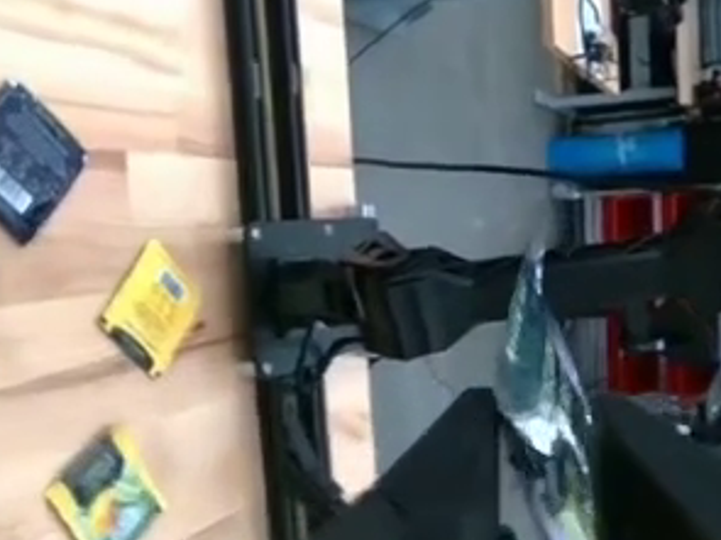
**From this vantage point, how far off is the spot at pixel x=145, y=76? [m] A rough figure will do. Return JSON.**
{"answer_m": 0.58}

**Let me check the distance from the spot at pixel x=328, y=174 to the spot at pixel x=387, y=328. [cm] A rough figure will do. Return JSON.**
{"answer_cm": 22}

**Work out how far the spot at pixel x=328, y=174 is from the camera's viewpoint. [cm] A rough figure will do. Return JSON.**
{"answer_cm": 77}

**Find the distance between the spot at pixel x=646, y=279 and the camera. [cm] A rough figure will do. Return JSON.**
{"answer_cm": 55}

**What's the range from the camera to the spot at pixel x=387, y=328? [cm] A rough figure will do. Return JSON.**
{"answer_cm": 60}

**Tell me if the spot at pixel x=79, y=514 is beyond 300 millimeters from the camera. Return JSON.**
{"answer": true}

